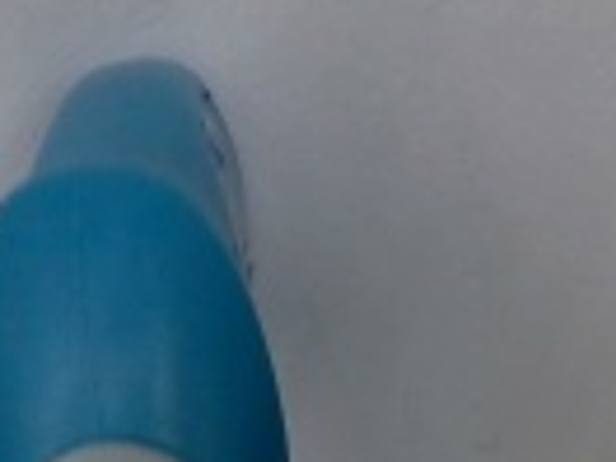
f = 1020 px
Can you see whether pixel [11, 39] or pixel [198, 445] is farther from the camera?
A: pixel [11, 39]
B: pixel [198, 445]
A
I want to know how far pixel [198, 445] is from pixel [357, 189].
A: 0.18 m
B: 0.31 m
A
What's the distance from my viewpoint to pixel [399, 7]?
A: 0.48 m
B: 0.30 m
B
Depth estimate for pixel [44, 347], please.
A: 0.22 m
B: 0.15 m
B
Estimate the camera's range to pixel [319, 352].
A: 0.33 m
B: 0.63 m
A
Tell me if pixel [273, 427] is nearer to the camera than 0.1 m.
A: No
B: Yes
A
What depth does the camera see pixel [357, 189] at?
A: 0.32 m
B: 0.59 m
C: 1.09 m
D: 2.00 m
A
